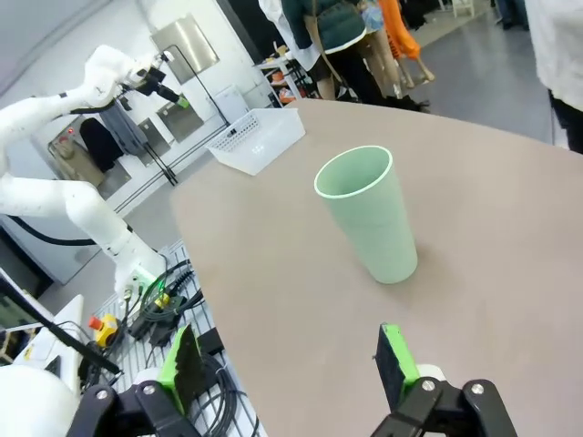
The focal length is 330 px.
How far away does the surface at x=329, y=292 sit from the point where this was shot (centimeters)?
44.8 cm
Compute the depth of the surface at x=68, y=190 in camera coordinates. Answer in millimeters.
732 mm
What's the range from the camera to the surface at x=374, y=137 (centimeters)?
68.2 cm
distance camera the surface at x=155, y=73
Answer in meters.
0.827 m
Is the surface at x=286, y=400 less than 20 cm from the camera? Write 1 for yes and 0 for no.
0
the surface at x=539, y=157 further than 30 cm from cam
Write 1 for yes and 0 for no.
1
